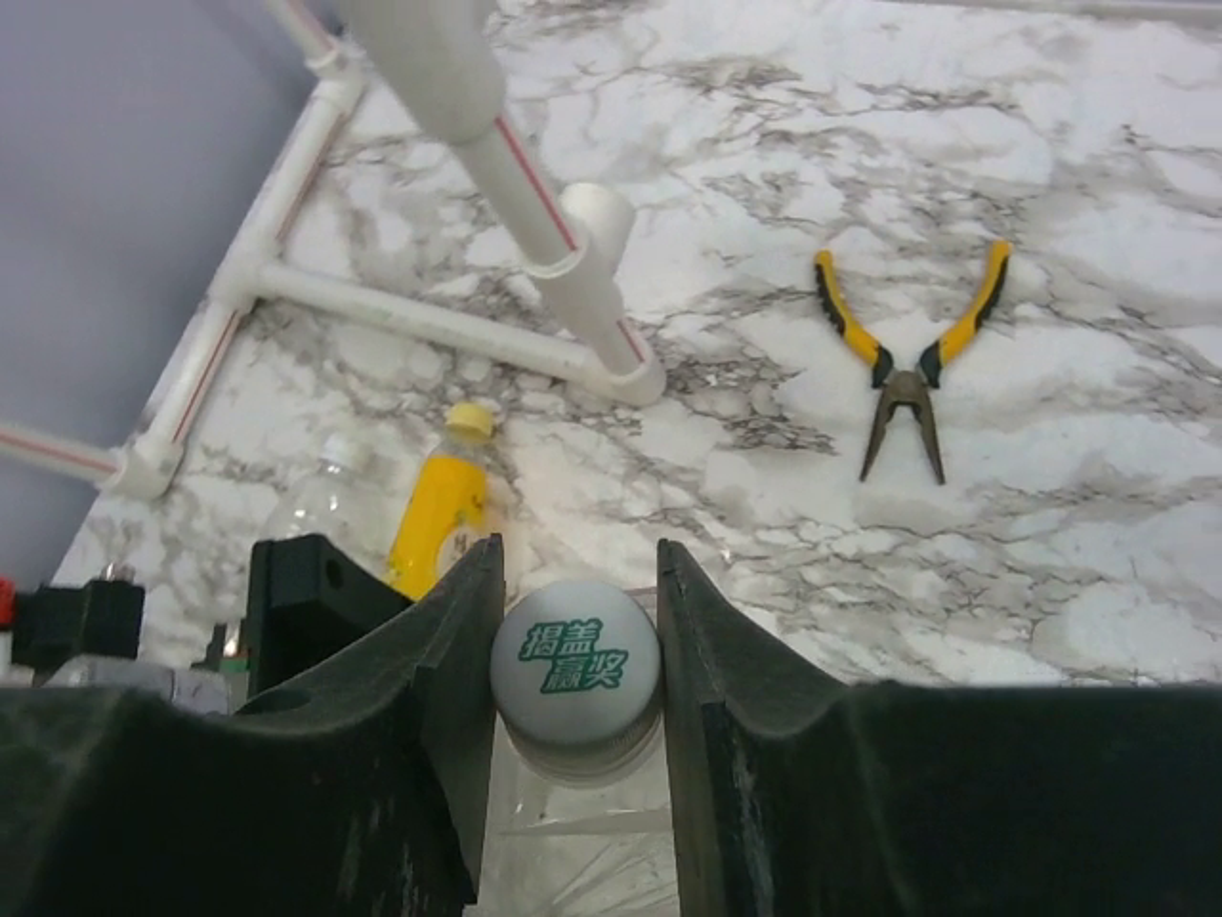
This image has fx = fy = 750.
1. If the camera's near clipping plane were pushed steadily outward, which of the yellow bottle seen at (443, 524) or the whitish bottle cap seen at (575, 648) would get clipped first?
The whitish bottle cap
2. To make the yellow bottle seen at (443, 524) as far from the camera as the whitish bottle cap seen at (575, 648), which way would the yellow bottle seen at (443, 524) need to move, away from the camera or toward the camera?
Toward the camera
